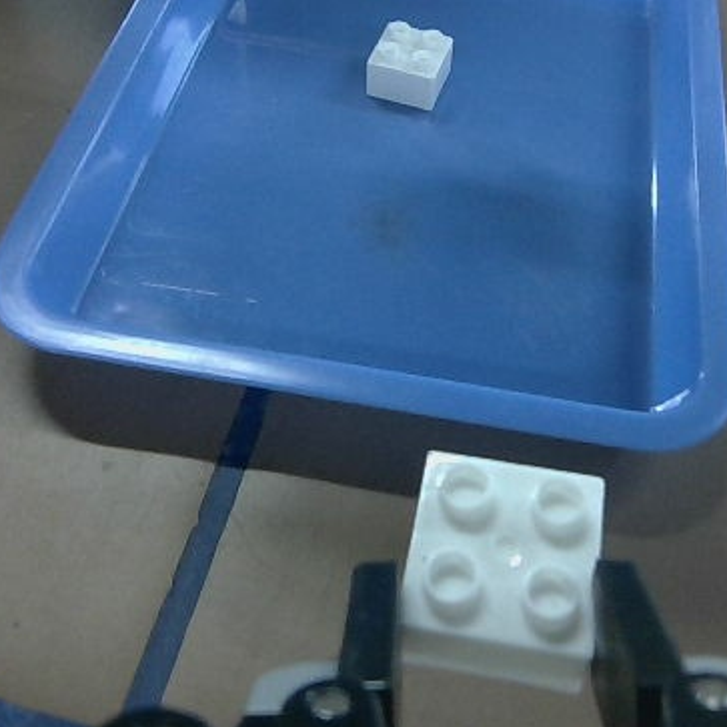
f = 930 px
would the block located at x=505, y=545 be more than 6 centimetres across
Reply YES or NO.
NO
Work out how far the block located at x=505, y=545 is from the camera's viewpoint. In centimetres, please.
~15.5 centimetres
